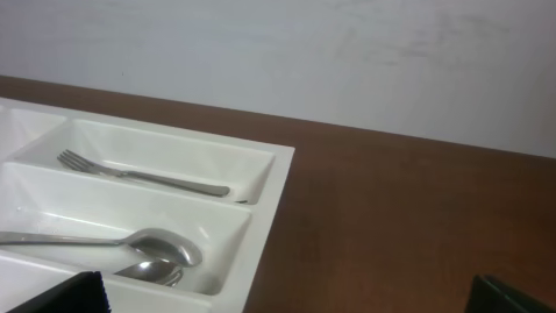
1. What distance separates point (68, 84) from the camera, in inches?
26.3 inches.
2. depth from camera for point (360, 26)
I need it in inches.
21.8 inches.
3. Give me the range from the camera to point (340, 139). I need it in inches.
22.9 inches.
